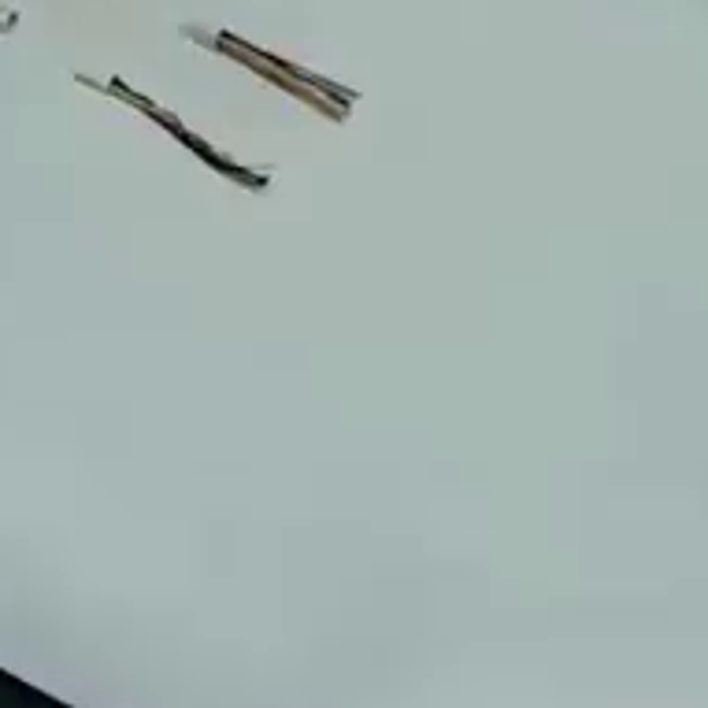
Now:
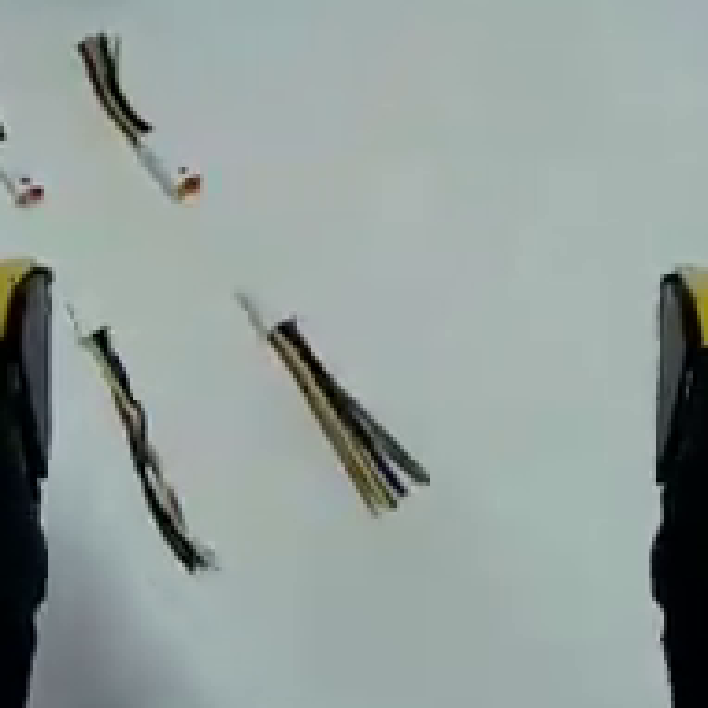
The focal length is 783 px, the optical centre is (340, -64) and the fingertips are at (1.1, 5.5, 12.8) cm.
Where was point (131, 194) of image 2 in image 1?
out of view
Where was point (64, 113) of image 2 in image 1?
out of view
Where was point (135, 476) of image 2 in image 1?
[183, 147]
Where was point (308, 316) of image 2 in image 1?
[232, 22]
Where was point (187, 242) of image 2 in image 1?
[131, 9]
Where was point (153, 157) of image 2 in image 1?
out of view
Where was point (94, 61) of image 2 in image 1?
out of view
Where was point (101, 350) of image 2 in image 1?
[121, 89]
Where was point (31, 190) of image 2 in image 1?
[10, 17]
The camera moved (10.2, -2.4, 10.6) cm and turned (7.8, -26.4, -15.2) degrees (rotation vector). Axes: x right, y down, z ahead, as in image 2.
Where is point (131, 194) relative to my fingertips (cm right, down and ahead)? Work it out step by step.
In image 1: out of view, so can't triangulate
Estimated depth ≈ 25.0 cm
Right of the camera ≈ -7.1 cm
Down from the camera ≈ 8.8 cm
Offset = (right, down, depth) - fingertips = (-7.1, 8.8, 25.0) - (1.1, 5.5, 12.8) = (-8.2, 3.3, 12.2) cm
Between the fingers? no
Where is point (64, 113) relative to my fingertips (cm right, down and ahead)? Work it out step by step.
In image 1: out of view, so can't triangulate
Estimated depth ≈ 27.3 cm
Right of the camera ≈ -10.2 cm
Down from the camera ≈ 6.6 cm
Offset = (right, down, depth) - fingertips = (-10.2, 6.6, 27.3) - (1.1, 5.5, 12.8) = (-11.3, 1.1, 14.5) cm
Between the fingers? no
